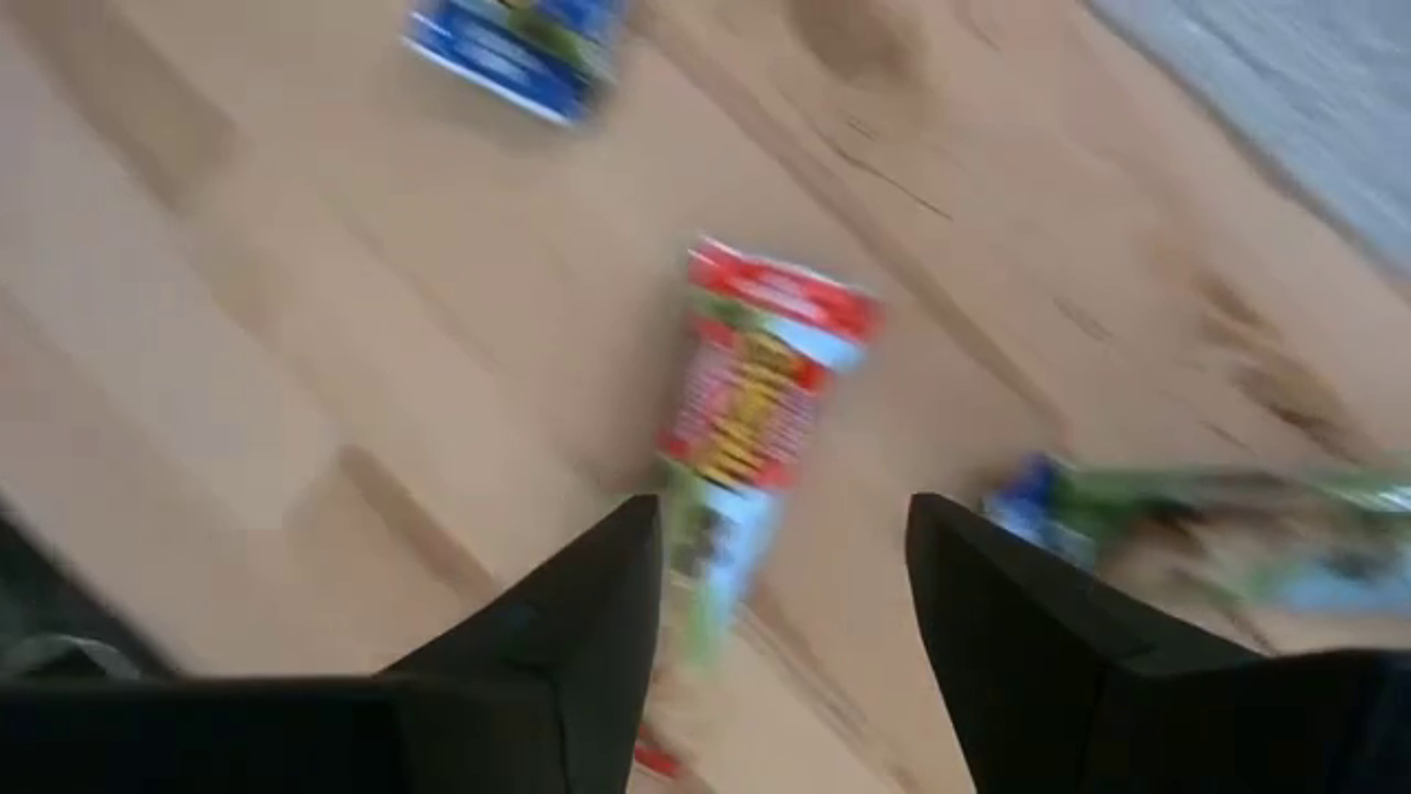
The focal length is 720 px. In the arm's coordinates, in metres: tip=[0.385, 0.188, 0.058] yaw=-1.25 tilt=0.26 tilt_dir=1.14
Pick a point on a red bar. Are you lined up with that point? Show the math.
Red bar: pixel (737, 451)
Spot straight below the gripper: (808, 434)
Offset right in the picture ≈ -0.015 m
Offset up in the picture ≈ -0.003 m
Picture right, in the arm's axes = (cos(yaw), sin(yaw)) = (cos(-1.25), sin(-1.25)) = (0.315, -0.949)
Picture up, in the arm's axes = (-sin(yaw), cos(yaw)) = (0.949, 0.315)
Move = offset right × picture right + offset up × picture up = -0.015 × (0.315, -0.949) + (-0.003) × (0.949, 0.315) = (-0.008, 0.013) m
Target = tip + move = (0.385, 0.188) + (-0.008, 0.013) = (0.377, 0.201) m
Length of the move = √((-0.008)² + 0.013²) = 0.015 m
Lined up (within 0.02 m)? 0.015 < 0.02, so yes
